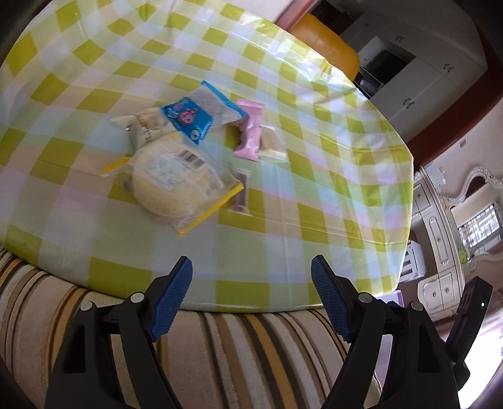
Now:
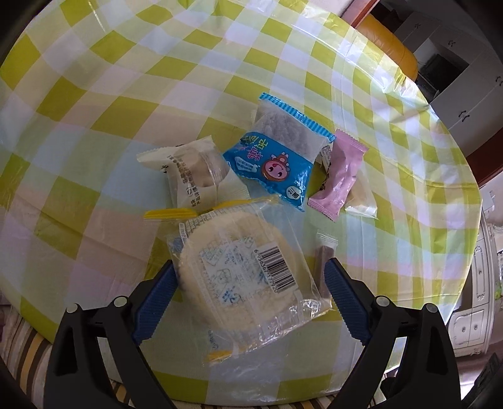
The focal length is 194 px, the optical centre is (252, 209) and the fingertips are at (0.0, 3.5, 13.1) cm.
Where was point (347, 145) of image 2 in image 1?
[248, 107]
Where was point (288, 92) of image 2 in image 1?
[218, 84]
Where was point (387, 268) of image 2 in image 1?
[309, 203]
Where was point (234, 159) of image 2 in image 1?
[167, 109]
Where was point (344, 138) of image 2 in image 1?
[246, 104]
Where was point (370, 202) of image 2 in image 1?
[279, 149]
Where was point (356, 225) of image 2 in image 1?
[270, 167]
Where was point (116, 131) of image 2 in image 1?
[95, 109]
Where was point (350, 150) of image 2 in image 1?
[251, 110]
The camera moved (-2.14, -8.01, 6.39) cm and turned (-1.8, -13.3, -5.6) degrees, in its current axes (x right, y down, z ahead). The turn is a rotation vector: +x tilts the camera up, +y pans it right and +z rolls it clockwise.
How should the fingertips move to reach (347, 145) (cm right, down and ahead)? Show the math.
Same point in image 1: (248, 107)
Lens distortion: too large to triangulate
Depth ~ 16.6 cm
Right of the camera ~ 9.3 cm
Down from the camera ~ -6.2 cm
Offset = (right, down, depth) - fingertips = (9.3, -6.2, 16.6) - (0.0, 3.5, 13.1) = (9.3, -9.7, 3.5) cm
Between the fingers? no
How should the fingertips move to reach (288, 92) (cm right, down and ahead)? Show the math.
Same point in image 1: (218, 84)
Lens distortion: too large to triangulate
Depth ~ 25.5 cm
Right of the camera ~ 5.5 cm
Down from the camera ~ -17.9 cm
Offset = (right, down, depth) - fingertips = (5.5, -17.9, 25.5) - (0.0, 3.5, 13.1) = (5.5, -21.4, 12.4) cm
Between the fingers? no
